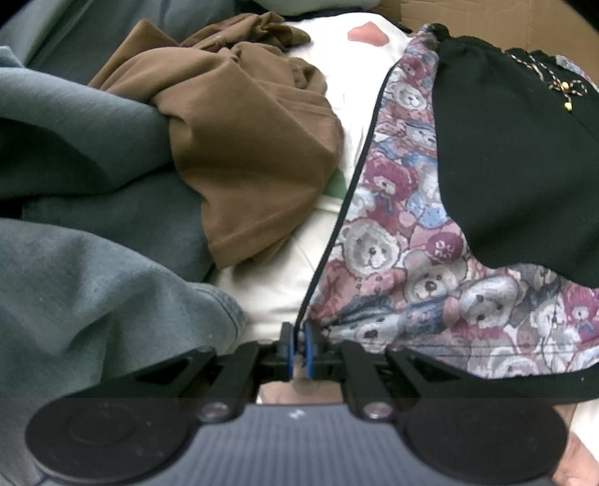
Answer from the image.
Pick the farther one: the pale printed sheet near (284, 269) or the point at (359, 335). Answer in a sentence.
Answer: The more distant is the pale printed sheet near (284, 269).
depth of the crumpled brown garment near (243, 150)
Give it in mm. Tell me briefly.
Answer: Close to 189 mm.
Estimate the real-world distance between the teddy-bear print side panel near (393, 261) and the crumpled brown garment near (243, 150). Give it in mm. Tell me briefly.
Answer: ~133 mm
Depth check: which is nearer the camera, the point at (433, 132) or the teddy-bear print side panel near (393, 261)? Tell me briefly.
Answer: Looks like the teddy-bear print side panel near (393, 261).
Work out how far the pale printed sheet near (284, 269) is from the point at (126, 280). Give it in mm. Tell me briefly.
Answer: Best guess: 113 mm.
